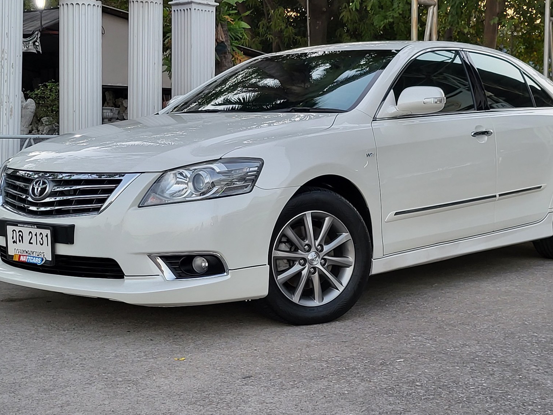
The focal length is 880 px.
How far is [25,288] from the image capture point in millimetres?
5828

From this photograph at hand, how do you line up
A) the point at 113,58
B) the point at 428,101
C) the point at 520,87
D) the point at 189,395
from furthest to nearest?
the point at 113,58
the point at 520,87
the point at 428,101
the point at 189,395

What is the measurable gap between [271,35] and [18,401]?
22072 millimetres

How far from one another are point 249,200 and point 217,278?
0.41 meters

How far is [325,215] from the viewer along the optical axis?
15.2 feet

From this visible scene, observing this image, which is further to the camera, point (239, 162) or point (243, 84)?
point (243, 84)

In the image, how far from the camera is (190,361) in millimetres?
4068

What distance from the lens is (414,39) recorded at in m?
9.50

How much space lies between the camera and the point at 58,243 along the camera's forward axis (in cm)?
445

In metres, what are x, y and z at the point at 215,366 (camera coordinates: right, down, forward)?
(-0.27, 0.71, 3.98)

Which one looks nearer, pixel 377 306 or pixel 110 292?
pixel 110 292

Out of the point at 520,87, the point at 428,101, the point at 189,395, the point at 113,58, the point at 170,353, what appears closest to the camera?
the point at 189,395

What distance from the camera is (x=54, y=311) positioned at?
5077mm

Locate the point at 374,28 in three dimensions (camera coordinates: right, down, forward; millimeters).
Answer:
(2537, -4606, 22557)

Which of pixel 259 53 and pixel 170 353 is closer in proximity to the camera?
pixel 170 353

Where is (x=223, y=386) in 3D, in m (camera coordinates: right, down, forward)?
(-0.22, 0.74, 3.69)

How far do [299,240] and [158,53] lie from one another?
18.0 feet

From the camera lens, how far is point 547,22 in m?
12.2

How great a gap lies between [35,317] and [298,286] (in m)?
1.51

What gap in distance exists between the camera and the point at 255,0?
26.2 m

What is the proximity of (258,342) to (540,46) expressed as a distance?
21.4 metres

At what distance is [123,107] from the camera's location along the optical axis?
1507 cm

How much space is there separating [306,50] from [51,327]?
258 cm
